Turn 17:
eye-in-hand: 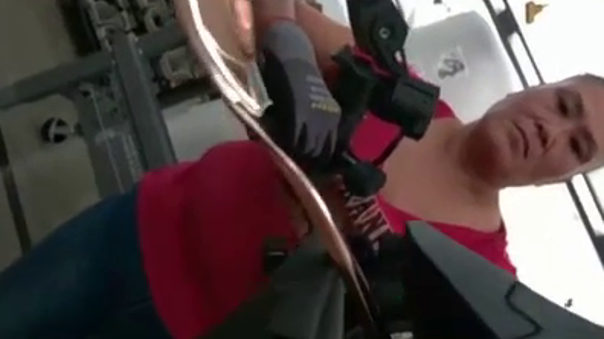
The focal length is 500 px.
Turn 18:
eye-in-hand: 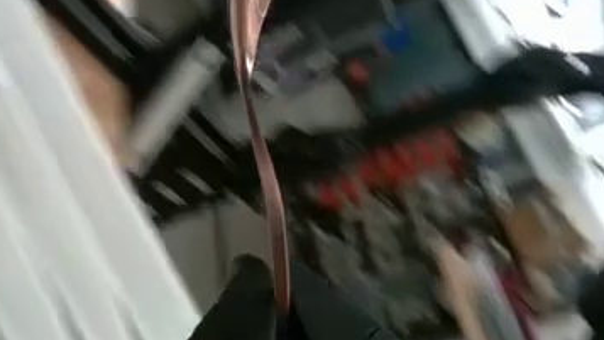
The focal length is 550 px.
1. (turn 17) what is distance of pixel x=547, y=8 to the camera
Estimated at 2.49 metres.
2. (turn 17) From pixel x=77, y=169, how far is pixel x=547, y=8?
Around 2.52 metres, point to point.
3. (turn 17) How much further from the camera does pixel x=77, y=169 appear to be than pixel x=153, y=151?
0.78 metres, approximately.
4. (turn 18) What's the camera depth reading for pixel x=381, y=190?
Roughly 3.60 metres from the viewpoint.
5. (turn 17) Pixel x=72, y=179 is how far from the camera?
I'd say 2.38 metres.
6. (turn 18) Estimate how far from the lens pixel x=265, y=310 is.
Around 0.08 metres.
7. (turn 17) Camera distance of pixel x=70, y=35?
The camera is 3.05 metres from pixel x=70, y=35.
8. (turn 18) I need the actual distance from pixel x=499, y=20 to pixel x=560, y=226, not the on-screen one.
Looks like 1.34 metres.
